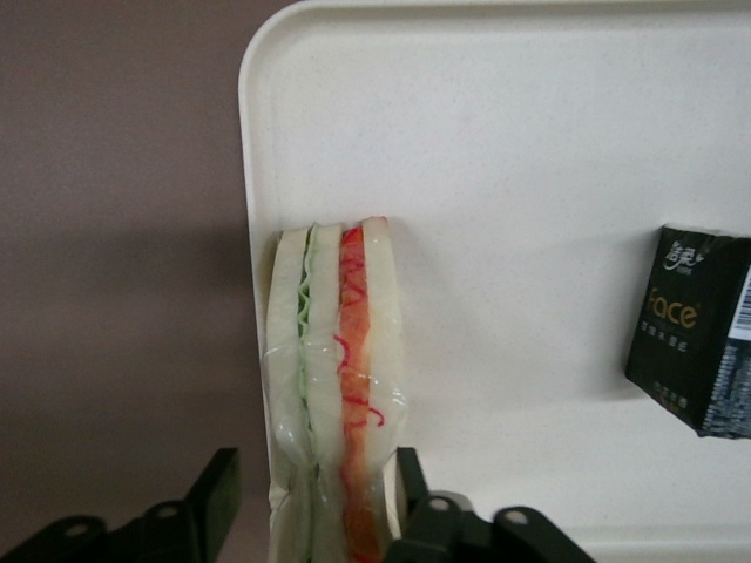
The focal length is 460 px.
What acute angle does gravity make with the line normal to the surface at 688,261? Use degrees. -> 90
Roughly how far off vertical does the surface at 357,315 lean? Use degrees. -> 47
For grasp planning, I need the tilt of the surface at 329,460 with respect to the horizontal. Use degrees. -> 21
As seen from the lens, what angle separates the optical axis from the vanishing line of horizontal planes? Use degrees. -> 79
